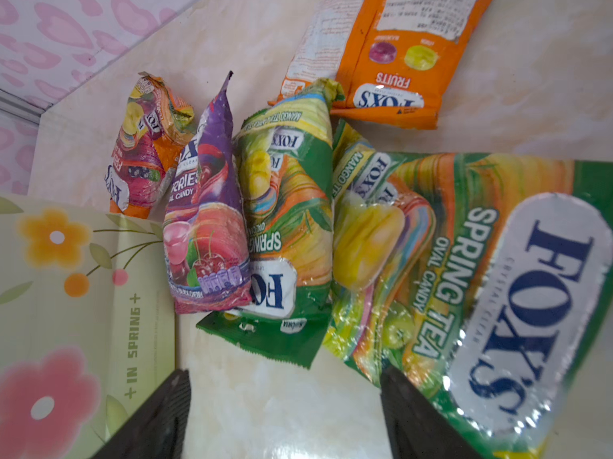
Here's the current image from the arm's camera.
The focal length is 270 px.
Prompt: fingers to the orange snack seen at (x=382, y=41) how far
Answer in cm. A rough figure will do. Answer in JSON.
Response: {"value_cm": 18}

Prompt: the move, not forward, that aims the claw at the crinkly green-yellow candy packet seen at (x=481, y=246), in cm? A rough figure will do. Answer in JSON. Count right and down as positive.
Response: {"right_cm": 9, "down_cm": -3}

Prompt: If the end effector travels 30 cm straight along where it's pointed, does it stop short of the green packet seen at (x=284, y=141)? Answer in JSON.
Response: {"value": false}

